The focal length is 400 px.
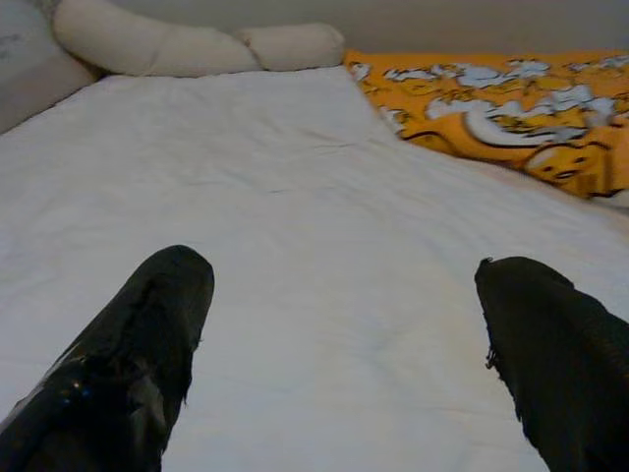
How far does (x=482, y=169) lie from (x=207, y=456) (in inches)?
20.81

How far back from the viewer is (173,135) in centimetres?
74.8

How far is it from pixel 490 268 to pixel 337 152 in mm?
593

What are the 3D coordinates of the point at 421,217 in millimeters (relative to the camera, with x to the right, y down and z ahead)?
(133, -19, 501)

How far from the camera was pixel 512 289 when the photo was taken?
8.7 centimetres

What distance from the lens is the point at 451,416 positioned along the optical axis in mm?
286

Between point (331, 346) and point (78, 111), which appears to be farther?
point (78, 111)

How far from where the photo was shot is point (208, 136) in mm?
742

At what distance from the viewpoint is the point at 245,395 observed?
0.982 ft

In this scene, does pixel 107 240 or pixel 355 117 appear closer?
pixel 107 240

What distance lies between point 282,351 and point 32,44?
0.981m

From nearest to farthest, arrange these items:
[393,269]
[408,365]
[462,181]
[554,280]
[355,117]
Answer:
[554,280], [408,365], [393,269], [462,181], [355,117]

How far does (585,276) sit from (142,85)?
1027 millimetres

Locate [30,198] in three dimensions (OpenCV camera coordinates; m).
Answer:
(-0.388, -0.048, 0.551)

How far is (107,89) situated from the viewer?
0.988 m

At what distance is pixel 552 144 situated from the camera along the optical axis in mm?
548

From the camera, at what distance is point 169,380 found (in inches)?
2.85

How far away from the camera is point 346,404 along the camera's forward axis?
0.294 m

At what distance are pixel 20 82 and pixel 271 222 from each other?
0.720 m

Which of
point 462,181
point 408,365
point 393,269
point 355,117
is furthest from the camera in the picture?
point 355,117

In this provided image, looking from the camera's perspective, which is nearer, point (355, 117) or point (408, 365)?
point (408, 365)

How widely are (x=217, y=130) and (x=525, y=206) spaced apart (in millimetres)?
543

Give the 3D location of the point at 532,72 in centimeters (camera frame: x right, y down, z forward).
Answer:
(55.8, -41.2, 102.6)
